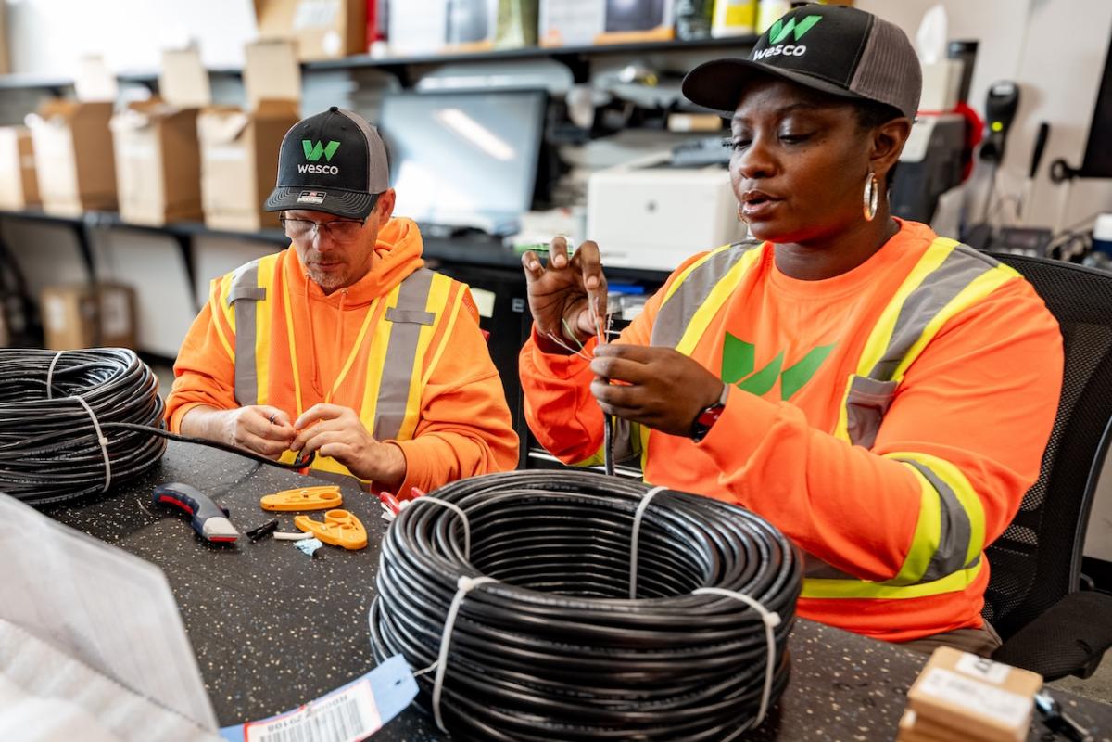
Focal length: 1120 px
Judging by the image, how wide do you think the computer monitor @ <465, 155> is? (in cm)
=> Probably around 45.8 cm.
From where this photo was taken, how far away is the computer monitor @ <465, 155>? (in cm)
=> Somewhere near 343.4 cm.
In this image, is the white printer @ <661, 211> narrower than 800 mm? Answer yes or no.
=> yes
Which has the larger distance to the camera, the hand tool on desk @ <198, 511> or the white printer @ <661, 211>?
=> The white printer is the more distant one.
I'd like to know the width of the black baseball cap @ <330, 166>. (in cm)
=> It measures about 17.6 cm.
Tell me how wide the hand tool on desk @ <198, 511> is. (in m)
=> 0.042 m
